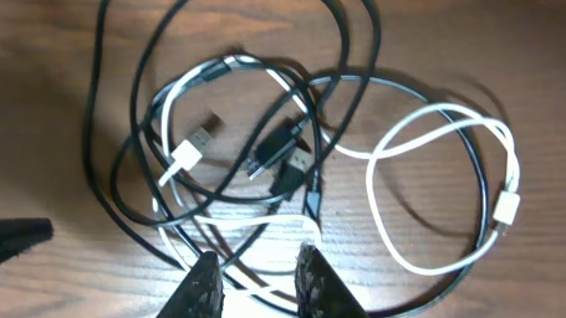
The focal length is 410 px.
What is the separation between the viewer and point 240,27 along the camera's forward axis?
0.252 m

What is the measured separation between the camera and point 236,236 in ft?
0.884

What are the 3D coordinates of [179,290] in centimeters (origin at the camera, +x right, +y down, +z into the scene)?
(-2.0, 2.5, 7.6)

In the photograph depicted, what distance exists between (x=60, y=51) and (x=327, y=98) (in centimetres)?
18.6

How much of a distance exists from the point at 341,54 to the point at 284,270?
14.3 centimetres

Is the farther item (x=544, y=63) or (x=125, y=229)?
(x=125, y=229)

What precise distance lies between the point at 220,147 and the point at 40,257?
0.534 ft

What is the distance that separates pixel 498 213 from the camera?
0.805ft

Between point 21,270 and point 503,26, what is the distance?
1.193 ft

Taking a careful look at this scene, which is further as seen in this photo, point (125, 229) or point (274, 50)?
point (125, 229)

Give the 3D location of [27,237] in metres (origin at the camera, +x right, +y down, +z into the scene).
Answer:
(-0.144, 0.045, 0.217)

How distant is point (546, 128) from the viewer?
0.797 ft

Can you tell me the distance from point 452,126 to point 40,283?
0.306m

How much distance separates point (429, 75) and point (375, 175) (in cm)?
6.8

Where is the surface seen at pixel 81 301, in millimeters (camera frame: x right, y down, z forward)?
(-148, 105, 288)

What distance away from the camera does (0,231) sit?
20.4 centimetres

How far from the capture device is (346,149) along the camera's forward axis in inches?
10.01

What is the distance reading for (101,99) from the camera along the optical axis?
0.267 m

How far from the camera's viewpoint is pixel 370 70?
246mm

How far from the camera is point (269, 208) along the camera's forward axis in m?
0.265
